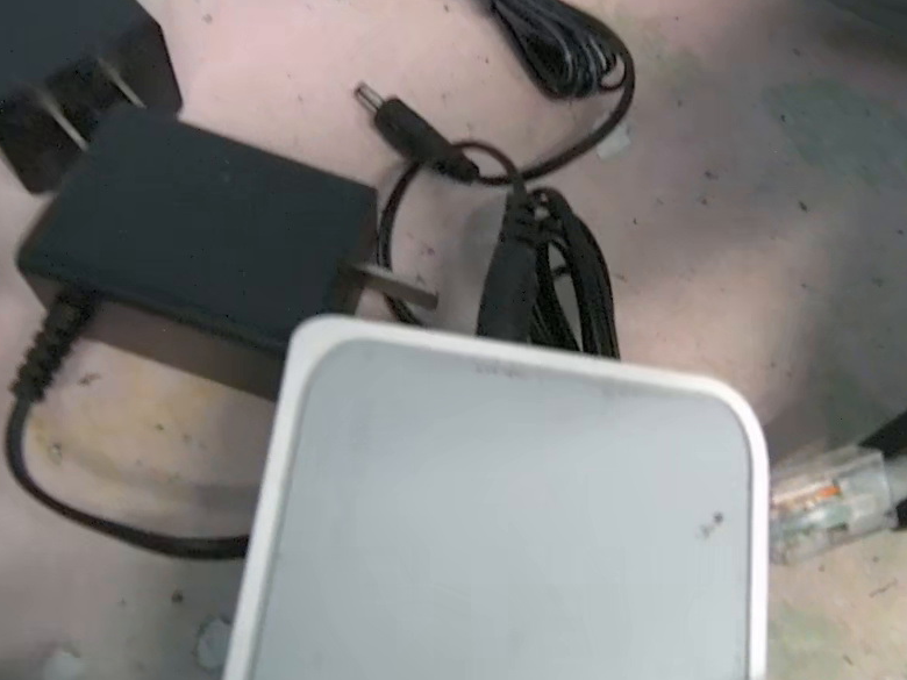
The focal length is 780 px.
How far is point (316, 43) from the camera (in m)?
0.186
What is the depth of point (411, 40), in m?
0.191
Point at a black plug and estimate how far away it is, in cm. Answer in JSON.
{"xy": [409, 135], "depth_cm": 17.0}
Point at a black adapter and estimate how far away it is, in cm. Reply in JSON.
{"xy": [45, 48], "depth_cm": 14.3}
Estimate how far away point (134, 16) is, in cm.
15.0
